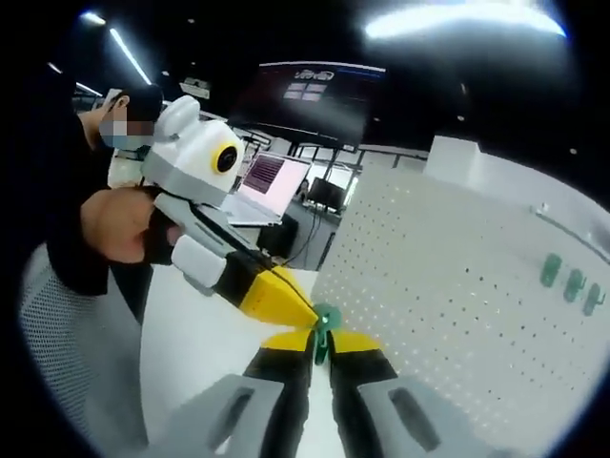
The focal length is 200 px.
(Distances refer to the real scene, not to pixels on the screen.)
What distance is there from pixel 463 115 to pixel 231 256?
284.6 centimetres

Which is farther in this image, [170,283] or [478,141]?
[478,141]

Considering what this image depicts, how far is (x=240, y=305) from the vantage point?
0.345 ft

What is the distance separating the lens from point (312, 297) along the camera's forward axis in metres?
0.492

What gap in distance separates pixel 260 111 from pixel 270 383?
33.10 inches

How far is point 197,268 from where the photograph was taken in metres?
0.097

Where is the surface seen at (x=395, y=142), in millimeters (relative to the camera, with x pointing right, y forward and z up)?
(1537, 3454, 1786)

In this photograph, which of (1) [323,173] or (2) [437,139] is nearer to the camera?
(2) [437,139]

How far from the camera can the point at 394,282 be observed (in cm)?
32.5

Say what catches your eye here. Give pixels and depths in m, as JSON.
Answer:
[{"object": "open laptop", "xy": [262, 186], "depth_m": 0.780}, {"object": "plate", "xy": [457, 286], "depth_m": 0.235}, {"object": "small green hook", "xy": [325, 321], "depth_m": 0.122}]

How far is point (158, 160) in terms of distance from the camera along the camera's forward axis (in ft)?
0.328

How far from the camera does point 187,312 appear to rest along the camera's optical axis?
0.286 meters

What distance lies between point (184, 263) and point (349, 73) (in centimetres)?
75.0

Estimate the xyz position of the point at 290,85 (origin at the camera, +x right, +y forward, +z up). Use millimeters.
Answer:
(-101, 620, 573)

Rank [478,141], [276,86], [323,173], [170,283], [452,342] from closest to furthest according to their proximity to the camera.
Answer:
[452,342]
[170,283]
[276,86]
[478,141]
[323,173]

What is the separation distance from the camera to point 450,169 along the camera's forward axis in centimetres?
224.2

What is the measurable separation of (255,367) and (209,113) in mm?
6237

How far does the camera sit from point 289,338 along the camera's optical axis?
0.291ft
